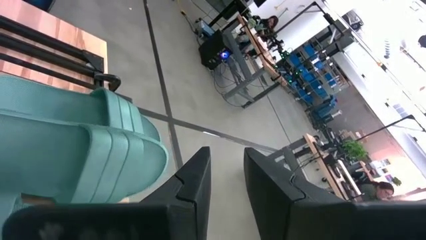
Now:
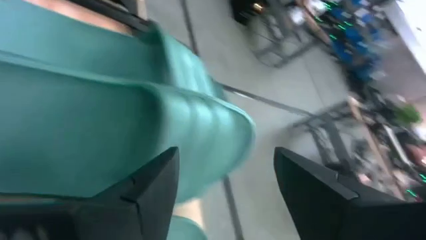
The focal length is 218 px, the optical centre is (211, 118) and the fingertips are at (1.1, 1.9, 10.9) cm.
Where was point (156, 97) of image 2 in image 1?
[89, 132]
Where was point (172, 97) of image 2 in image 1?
[99, 132]
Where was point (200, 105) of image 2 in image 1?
[120, 137]
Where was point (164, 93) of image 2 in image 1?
[96, 131]
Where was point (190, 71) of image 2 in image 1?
[125, 117]
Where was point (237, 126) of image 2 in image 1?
[153, 152]
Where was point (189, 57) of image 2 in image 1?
[127, 107]
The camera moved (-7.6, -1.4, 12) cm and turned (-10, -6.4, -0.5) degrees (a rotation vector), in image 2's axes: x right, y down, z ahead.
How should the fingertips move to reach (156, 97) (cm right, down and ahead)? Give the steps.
Same point in image 1: (89, 132)
Lens distortion: small, but the parallax is too slight for a reliable depth
Depth by eye ≈ 14.0 cm
Right of the camera = (x − centre x) × depth / focal length = (156 − 211) × 14.0 / 218 = -3.5 cm
Down from the camera = (y − centre y) × depth / focal length = (97 − 118) × 14.0 / 218 = -1.3 cm
Offset = (right, down, depth) − fingertips = (-3.5, -1.3, 14.0) − (1.1, 1.9, 10.9) = (-4.6, -3.2, 3.1) cm
Between the fingers? no
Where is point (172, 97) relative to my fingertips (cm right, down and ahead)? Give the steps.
Same point in image 1: (99, 132)
Lens distortion: small
Without the rotation = (99, 132) rotated by (10, 6.4, 0.5) degrees = (128, 93)
Parallax in x = 128 − 172 = -44 px
Pixels from centre = 128 − 211 = -83 px
Depth = (focal length × move right − pixels from centre × move ahead) / parallax = (218 × (-7.6) − (-83) × 12) / (-44) = (-1656.8 − (-996)) / (-44) = -660.8 / (-44) = 15.0 cm
Right of the camera = (x − centre x) × depth / focal length = (172 − 211) × 15.0 / 218 = -2.7 cm
Down from the camera = (y − centre y) × depth / focal length = (97 − 118) × 15.0 / 218 = -1.4 cm
Offset = (right, down, depth) − fingertips = (-2.7, -1.4, 15.0) − (1.1, 1.9, 10.9) = (-3.8, -3.3, 4.1) cm
Between the fingers? no
